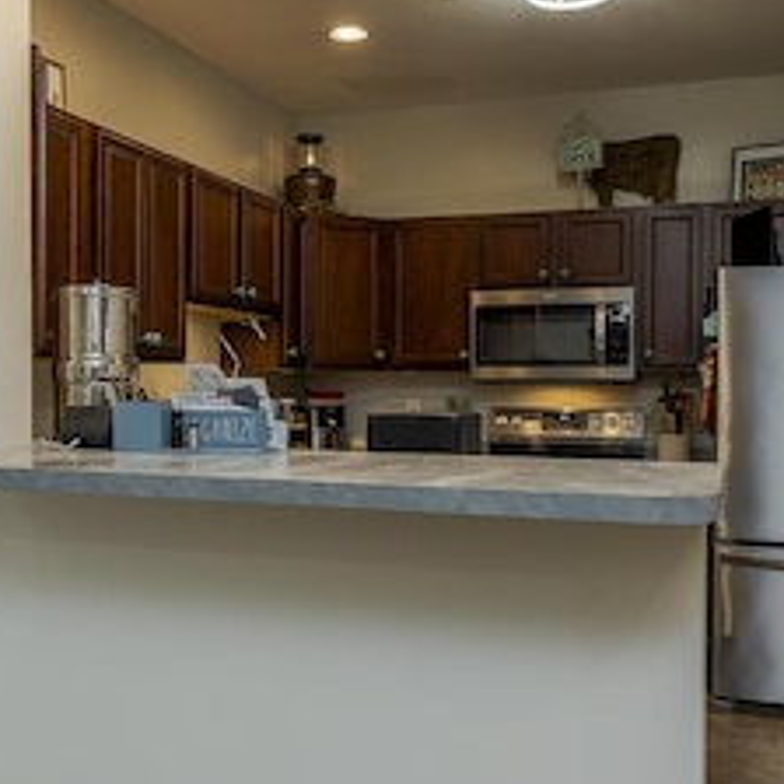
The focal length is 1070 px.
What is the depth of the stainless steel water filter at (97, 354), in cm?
237.9
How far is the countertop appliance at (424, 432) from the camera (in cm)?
354.1
